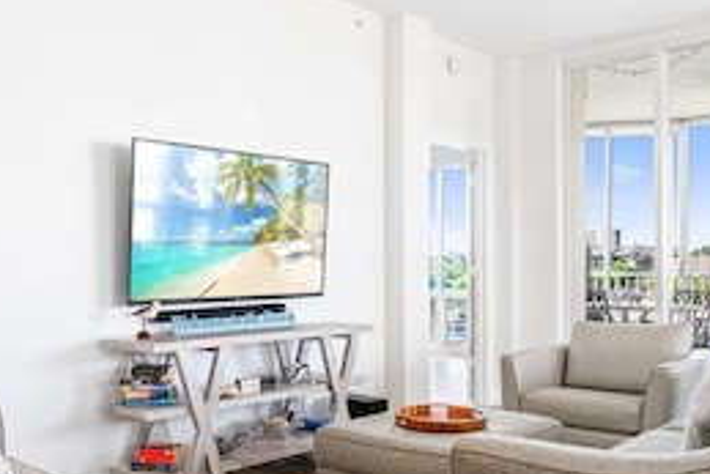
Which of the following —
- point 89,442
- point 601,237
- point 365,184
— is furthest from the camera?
point 601,237

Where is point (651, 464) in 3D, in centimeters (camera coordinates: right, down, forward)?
(64, 50, 180)

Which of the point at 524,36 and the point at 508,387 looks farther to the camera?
the point at 524,36

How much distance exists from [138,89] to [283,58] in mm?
1105

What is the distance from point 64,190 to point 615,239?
4.38 meters

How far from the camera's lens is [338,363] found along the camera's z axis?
486 centimetres

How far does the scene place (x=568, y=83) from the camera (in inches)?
260

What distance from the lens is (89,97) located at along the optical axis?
3679 mm

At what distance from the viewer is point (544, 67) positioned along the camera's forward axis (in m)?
6.63

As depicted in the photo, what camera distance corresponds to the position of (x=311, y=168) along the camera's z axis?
15.1ft

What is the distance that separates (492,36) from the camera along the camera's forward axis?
6.12 meters

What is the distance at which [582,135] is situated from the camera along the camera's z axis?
657 centimetres

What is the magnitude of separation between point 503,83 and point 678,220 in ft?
5.79

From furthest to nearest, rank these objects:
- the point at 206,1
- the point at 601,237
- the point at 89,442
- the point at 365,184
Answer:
1. the point at 601,237
2. the point at 365,184
3. the point at 206,1
4. the point at 89,442

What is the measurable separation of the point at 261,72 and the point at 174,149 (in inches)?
38.8

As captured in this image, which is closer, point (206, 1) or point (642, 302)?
point (206, 1)

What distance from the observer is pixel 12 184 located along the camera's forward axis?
337cm

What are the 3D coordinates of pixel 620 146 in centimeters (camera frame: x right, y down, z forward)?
(206, -71, 646)

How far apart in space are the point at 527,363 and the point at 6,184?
2.77m

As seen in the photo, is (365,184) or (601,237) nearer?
(365,184)

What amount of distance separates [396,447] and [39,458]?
1632 millimetres

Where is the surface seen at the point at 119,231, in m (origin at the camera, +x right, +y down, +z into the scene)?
(-1.13, -0.03, 3.77)

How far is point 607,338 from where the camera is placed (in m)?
4.46
